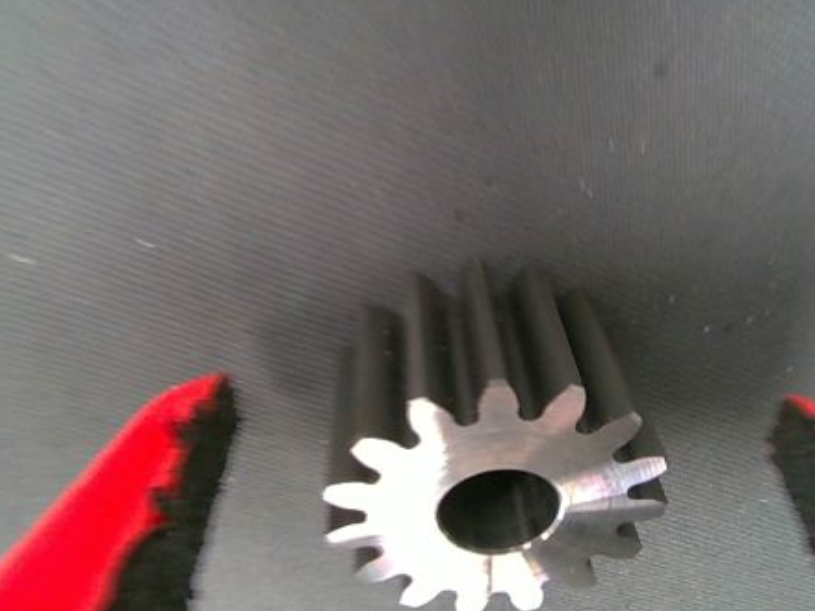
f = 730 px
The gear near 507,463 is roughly 0.04 m across.
